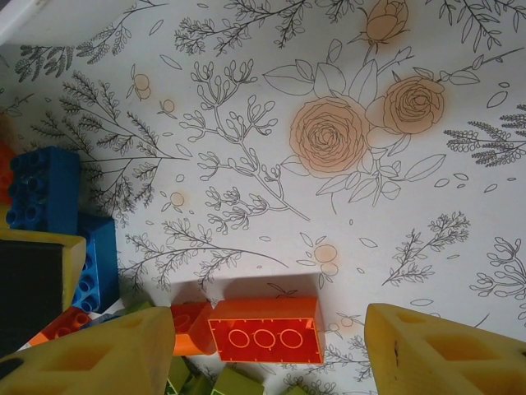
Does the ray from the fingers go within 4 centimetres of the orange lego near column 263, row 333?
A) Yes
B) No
B
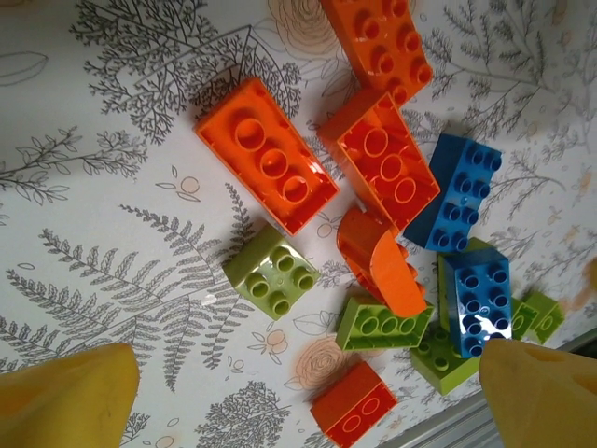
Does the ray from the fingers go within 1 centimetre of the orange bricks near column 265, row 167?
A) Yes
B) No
B
